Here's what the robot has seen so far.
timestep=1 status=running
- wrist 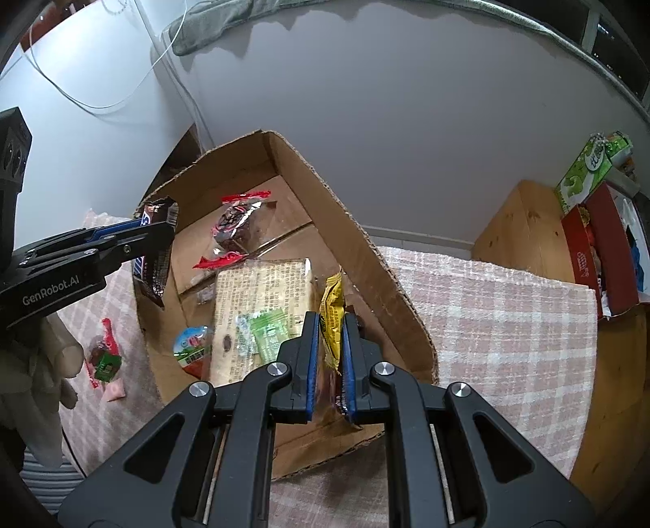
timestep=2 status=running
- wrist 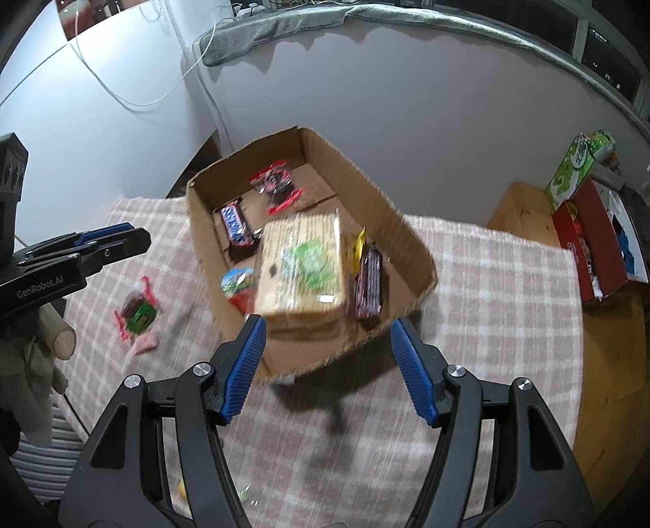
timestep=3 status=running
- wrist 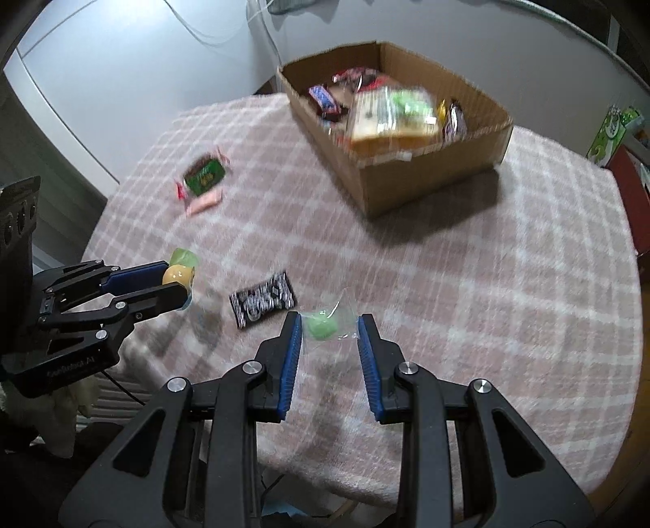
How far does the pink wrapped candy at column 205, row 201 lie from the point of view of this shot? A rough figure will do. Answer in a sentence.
The pink wrapped candy at column 205, row 201 sits 25 centimeters from the camera.
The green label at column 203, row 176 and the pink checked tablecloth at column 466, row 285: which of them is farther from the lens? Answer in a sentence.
Between the green label at column 203, row 176 and the pink checked tablecloth at column 466, row 285, the one lying at greater depth is the green label.
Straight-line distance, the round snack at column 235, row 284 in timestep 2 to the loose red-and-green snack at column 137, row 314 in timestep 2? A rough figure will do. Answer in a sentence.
In the real scene, the round snack at column 235, row 284 in timestep 2 and the loose red-and-green snack at column 137, row 314 in timestep 2 are separated by 15 centimeters, point to point.
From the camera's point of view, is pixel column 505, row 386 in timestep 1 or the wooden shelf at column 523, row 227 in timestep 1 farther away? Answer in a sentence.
Seen from the camera, of the wooden shelf at column 523, row 227 in timestep 1 and pixel column 505, row 386 in timestep 1 the further one is the wooden shelf at column 523, row 227 in timestep 1.
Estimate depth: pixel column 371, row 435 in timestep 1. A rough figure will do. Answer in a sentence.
The depth of pixel column 371, row 435 in timestep 1 is 11 centimeters.
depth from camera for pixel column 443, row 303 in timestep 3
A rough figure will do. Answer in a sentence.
Judging by eye, pixel column 443, row 303 in timestep 3 is 16 centimeters from the camera.
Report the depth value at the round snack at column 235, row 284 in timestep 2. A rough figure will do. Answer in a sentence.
The z-distance from the camera to the round snack at column 235, row 284 in timestep 2 is 23 centimeters.
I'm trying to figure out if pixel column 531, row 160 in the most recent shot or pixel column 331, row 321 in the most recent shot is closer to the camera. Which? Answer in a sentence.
Pixel column 531, row 160 in the most recent shot and pixel column 331, row 321 in the most recent shot differ in depth, and the closer of them is pixel column 331, row 321 in the most recent shot.
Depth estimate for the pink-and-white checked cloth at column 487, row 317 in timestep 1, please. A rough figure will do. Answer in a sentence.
The camera is separated from the pink-and-white checked cloth at column 487, row 317 in timestep 1 by 18 centimeters.
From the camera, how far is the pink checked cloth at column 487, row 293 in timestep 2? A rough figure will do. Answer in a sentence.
The distance from the camera to the pink checked cloth at column 487, row 293 in timestep 2 is 22 centimeters.
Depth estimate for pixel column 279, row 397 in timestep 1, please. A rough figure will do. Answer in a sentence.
From where the picture was taken, pixel column 279, row 397 in timestep 1 is about 7 centimeters away.
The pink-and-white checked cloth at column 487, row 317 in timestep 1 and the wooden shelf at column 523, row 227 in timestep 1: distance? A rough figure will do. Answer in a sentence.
The vector from the pink-and-white checked cloth at column 487, row 317 in timestep 1 to the wooden shelf at column 523, row 227 in timestep 1 has a length of 52 centimeters.
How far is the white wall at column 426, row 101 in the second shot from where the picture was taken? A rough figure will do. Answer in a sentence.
Along the camera's viewing axis, the white wall at column 426, row 101 in the second shot is 49 centimeters out.
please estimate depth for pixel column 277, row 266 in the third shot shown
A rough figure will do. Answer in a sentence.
Seen from the camera, pixel column 277, row 266 in the third shot shown lies at a depth of 20 centimeters.
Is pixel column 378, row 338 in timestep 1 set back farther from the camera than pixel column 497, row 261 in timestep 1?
No.
